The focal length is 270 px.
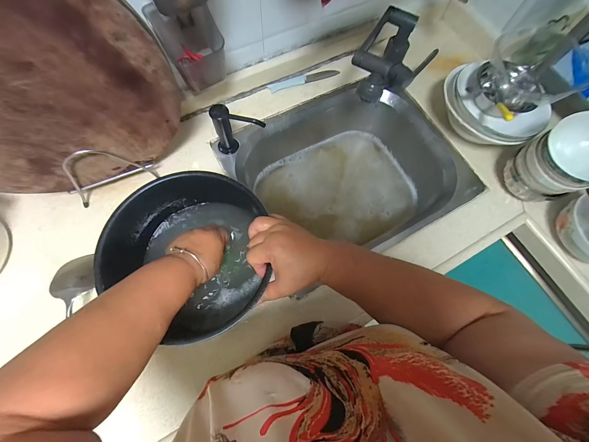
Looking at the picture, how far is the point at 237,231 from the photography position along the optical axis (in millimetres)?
452

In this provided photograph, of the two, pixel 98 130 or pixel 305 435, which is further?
pixel 98 130

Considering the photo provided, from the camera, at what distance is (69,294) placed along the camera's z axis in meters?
0.437

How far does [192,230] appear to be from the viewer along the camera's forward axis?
0.396 metres

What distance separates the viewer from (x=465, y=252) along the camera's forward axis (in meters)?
0.550

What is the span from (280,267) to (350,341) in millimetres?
114

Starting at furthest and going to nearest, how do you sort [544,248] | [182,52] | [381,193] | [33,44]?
1. [381,193]
2. [544,248]
3. [182,52]
4. [33,44]

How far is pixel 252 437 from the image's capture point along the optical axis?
0.194 meters

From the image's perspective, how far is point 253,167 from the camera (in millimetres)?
724

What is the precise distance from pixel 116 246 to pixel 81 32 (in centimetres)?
26.9

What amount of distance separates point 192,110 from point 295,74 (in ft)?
0.943

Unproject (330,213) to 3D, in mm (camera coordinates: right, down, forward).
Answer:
(97, -20, 722)

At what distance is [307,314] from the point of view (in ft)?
1.615

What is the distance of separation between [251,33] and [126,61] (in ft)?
1.031

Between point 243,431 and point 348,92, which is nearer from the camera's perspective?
point 243,431

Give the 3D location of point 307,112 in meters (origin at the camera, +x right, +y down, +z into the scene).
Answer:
(0.033, -0.283, 0.696)

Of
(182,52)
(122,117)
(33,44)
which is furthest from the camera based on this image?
(182,52)

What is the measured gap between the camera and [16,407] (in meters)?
0.178

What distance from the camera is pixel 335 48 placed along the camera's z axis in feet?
2.370

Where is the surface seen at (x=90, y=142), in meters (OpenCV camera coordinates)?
(-0.335, -0.128, 0.438)

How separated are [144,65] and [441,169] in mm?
638

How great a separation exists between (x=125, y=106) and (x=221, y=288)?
1.071ft
